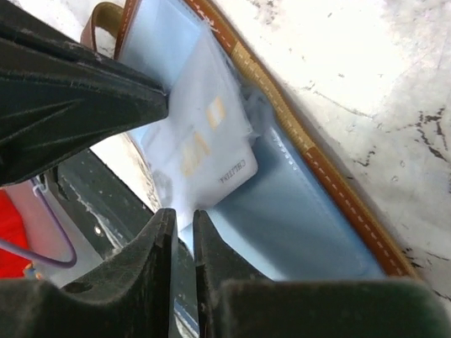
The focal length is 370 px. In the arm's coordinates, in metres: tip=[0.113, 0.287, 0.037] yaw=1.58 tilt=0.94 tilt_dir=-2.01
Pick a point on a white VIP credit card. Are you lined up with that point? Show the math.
White VIP credit card: at (198, 155)
Going straight down, the gripper lands at: (229, 195)
Error right in the picture ~ -0.004 m
Error up in the picture ~ 0.022 m
Picture right, in the arm's axes = (cos(yaw), sin(yaw)) = (cos(1.58), sin(1.58)) = (-0.009, 1.000)
Picture up, in the arm's axes = (-sin(yaw), cos(yaw)) = (-1.000, -0.009)
Move = error right * picture right + error up * picture up = -0.004 * (-0.009, 1.000) + 0.022 * (-1.000, -0.009) = (-0.022, -0.004) m
New position = tip + move = (0.113, 0.287) + (-0.022, -0.004) = (0.091, 0.283) m
Distance to move = sqrt((-0.022)**2 + (-0.004)**2) = 0.022 m
Lined up (within 0.02 m)? 0.022 >= 0.02, so no
